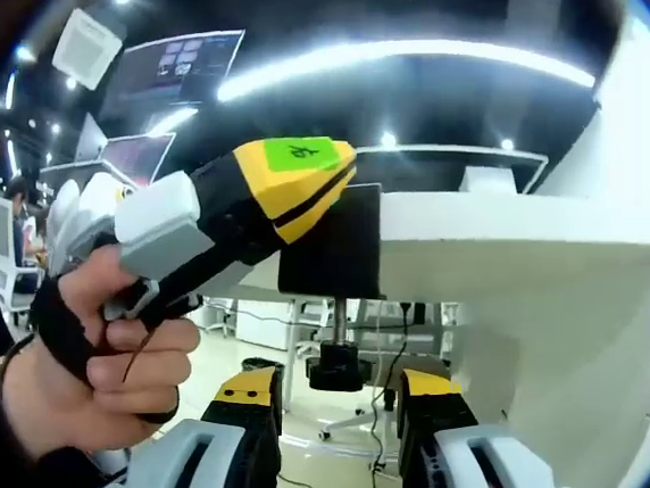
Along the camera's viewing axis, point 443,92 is 203.6 cm out.
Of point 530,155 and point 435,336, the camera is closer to point 435,336.
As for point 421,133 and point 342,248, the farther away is point 421,133.
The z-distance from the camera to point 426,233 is 10.1 cm.
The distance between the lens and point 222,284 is 11.7 cm.
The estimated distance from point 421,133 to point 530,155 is 169.8 cm.
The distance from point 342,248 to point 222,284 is 6.5 cm.
